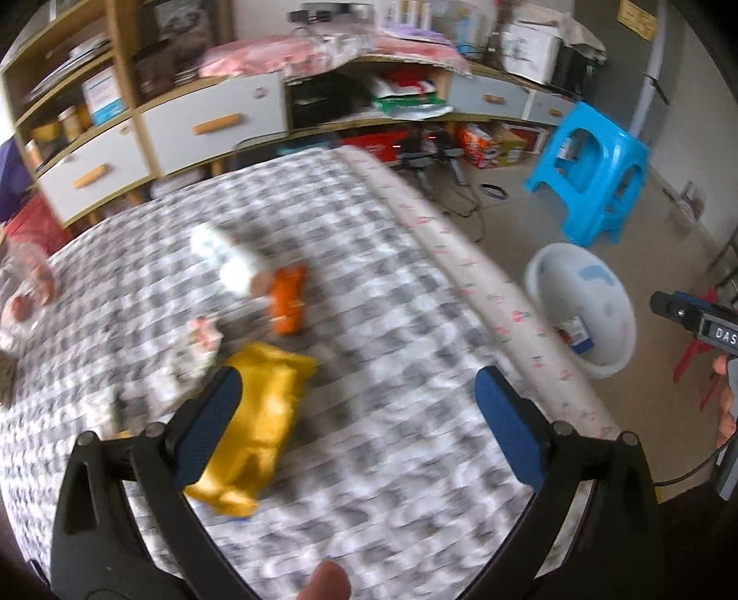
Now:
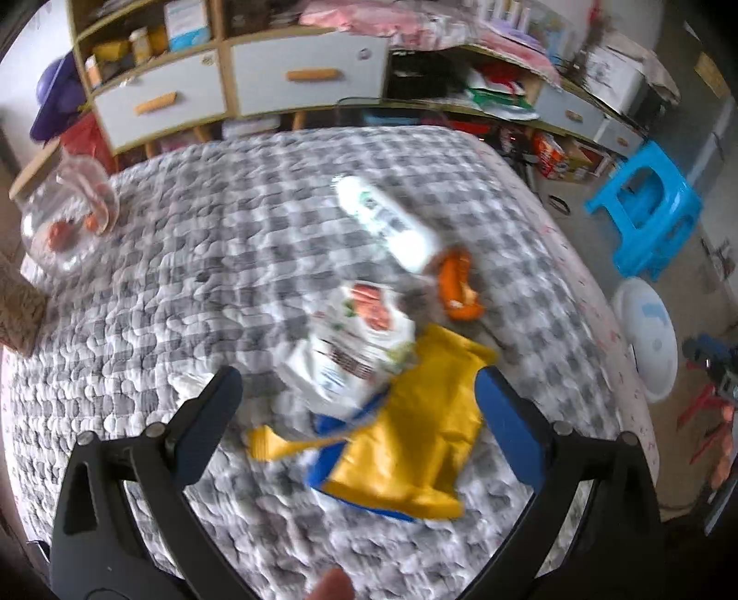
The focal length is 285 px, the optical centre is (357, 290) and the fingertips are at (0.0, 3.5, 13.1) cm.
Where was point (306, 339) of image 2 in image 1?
[165, 366]
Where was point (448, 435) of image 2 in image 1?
[255, 442]
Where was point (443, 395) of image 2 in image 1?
[250, 406]
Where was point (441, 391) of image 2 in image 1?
[248, 402]
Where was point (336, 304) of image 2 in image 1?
[183, 336]
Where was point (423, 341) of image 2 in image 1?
[237, 357]
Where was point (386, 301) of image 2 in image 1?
[208, 327]
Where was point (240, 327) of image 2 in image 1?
[129, 363]
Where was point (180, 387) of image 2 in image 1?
[89, 411]
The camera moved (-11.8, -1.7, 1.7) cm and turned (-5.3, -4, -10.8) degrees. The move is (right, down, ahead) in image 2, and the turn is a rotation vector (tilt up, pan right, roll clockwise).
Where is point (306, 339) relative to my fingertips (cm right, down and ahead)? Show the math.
In image 1: (165, 366)
Lens distortion: too large to triangulate
Depth ≈ 19.4 cm
Right of the camera = (x − centre x) × depth / focal length = (306 − 357) × 19.4 / 285 = -3.5 cm
Down from the camera = (y − centre y) × depth / focal length = (339 − 290) × 19.4 / 285 = 3.3 cm
Offset = (right, down, depth) − fingertips = (-3.5, 3.3, 19.4) − (0.0, 3.5, 13.1) = (-3.5, -0.2, 6.3) cm
Would closing now pinch that exact spot? no
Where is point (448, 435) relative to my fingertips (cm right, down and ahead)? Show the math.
In image 1: (255, 442)
Lens distortion: too large to triangulate
Depth ≈ 14.0 cm
Right of the camera ≈ 5.1 cm
Down from the camera ≈ 8.2 cm
Offset = (right, down, depth) − fingertips = (5.1, 8.2, 14.0) − (0.0, 3.5, 13.1) = (5.1, 4.7, 0.9) cm
Would closing now pinch that exact spot? no
